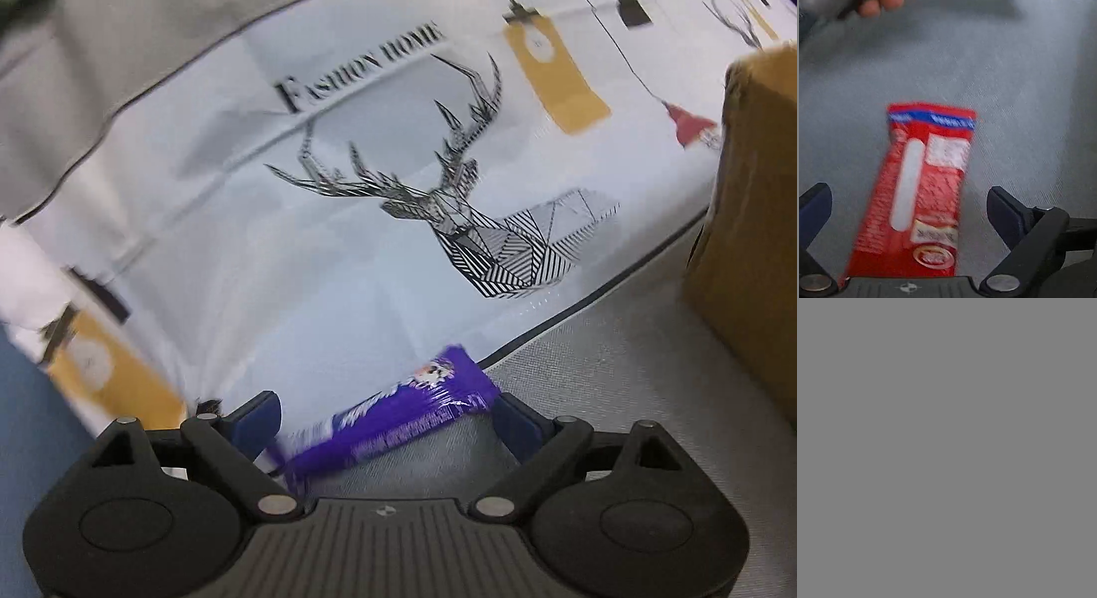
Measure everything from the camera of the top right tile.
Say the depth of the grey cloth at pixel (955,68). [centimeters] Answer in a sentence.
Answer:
The estimated depth of the grey cloth at pixel (955,68) from the camera is 26.0 cm.
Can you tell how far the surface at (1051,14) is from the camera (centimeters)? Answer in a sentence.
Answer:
Looking through the camera, the surface at (1051,14) is about 29.5 cm away.
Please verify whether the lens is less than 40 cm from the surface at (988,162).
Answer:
yes
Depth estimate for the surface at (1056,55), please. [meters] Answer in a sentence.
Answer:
From the lens, the surface at (1056,55) is about 0.264 m away.
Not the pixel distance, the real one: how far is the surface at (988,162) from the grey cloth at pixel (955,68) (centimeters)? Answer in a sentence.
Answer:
Measured point to point, the surface at (988,162) and the grey cloth at pixel (955,68) are 9.3 cm apart.
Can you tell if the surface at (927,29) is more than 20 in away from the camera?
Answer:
no
